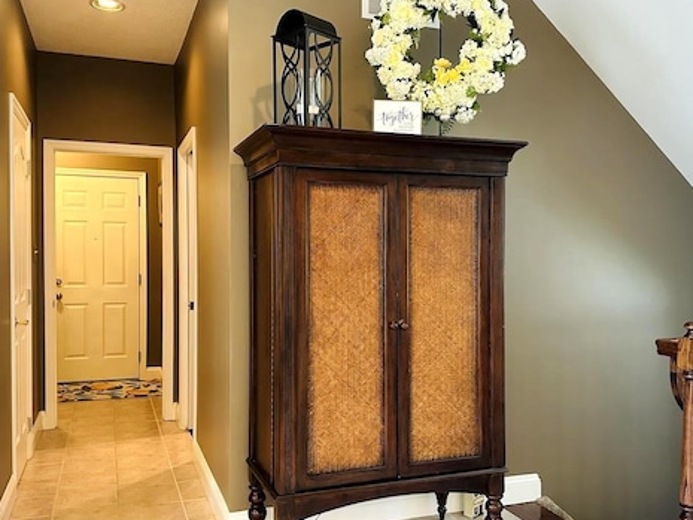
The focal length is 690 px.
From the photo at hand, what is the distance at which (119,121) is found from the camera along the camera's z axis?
206 inches

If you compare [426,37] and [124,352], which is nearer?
[426,37]

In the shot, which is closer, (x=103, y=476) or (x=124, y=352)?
(x=103, y=476)

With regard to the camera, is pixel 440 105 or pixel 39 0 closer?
pixel 440 105

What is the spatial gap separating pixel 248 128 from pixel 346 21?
0.72 metres

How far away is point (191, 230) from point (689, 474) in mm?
2984

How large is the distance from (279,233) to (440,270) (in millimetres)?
693

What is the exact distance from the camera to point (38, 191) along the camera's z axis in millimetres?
4999

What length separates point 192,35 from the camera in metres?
4.28

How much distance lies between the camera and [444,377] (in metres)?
2.82

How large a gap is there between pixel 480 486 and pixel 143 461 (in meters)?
2.35

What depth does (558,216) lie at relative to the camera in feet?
12.1

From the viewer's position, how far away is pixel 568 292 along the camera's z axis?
369cm

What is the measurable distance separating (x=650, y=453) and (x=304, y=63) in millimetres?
2949

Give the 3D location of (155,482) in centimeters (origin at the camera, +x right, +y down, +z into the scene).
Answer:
(-109, 127, 390)

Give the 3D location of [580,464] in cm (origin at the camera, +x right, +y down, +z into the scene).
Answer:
(128, 112, 374)

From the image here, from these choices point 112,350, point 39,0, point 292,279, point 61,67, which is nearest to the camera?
point 292,279

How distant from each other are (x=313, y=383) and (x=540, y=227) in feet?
5.44

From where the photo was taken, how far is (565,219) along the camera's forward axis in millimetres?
3693

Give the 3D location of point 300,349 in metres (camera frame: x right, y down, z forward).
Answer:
(-0.18, 0.34, 2.61)

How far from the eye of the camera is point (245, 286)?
3138 mm

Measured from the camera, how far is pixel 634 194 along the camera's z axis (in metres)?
3.87

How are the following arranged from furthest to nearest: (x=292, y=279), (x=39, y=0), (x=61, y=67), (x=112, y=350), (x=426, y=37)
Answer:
(x=112, y=350), (x=61, y=67), (x=39, y=0), (x=426, y=37), (x=292, y=279)
